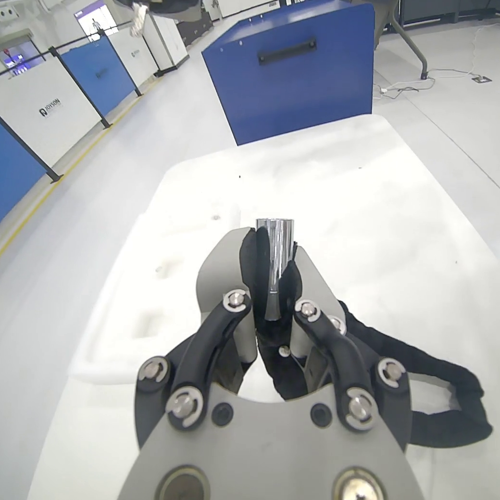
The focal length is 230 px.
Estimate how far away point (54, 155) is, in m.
2.69
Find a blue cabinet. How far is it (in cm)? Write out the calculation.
Location: (293, 81)
Endpoints: (214, 86), (373, 48)
Apparent size = sqrt((373 - 214)^2 + (86 - 48)^2) = 163 px
Real size ≈ 40.3 cm
Depth = focal length * real size / apparent size = 230 * 40.3 / 163 = 56.9 cm
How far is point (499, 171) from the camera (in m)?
1.15
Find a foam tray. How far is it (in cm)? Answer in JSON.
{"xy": [139, 292], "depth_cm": 34.9}
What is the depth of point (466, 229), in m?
0.30
